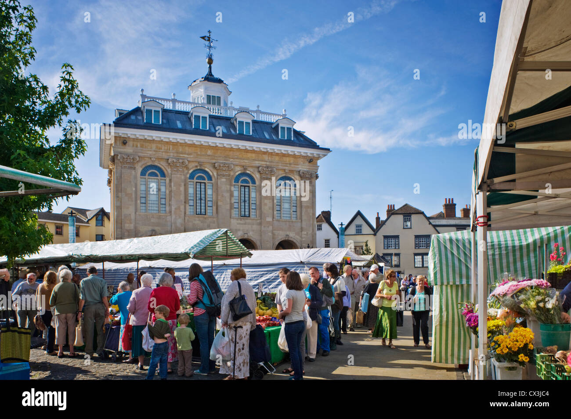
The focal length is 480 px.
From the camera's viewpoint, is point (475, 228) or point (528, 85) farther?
point (475, 228)

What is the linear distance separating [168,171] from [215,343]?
28375 millimetres

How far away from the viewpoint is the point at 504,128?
13.1ft

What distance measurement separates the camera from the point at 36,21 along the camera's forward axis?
33.4 feet

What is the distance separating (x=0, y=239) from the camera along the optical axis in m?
8.62

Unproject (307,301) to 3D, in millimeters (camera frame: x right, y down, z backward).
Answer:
(447, 1893, -9812)

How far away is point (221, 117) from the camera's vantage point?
38812mm

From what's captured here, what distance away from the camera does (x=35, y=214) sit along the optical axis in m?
10.9

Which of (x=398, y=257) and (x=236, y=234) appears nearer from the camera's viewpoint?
(x=236, y=234)

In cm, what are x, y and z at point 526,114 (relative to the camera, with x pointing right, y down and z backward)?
(215, -85, -427)

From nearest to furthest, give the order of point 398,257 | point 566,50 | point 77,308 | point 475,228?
point 566,50, point 475,228, point 77,308, point 398,257

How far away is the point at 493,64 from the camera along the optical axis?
149 inches

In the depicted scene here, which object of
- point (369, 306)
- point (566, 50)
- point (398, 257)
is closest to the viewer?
point (566, 50)

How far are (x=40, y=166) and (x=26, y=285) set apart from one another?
16.2ft

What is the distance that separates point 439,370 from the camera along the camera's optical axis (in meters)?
8.94

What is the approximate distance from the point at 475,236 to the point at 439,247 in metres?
1.01

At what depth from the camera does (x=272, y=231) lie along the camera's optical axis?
38.0 metres

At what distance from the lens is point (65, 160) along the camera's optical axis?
9.77 meters

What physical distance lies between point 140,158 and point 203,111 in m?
6.36

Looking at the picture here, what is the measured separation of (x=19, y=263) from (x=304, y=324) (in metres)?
13.8

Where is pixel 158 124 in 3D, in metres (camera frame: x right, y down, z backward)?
(-9.54, -6.41, -35.78)

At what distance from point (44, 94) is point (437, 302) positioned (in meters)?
9.06

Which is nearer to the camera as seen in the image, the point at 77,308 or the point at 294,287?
the point at 294,287
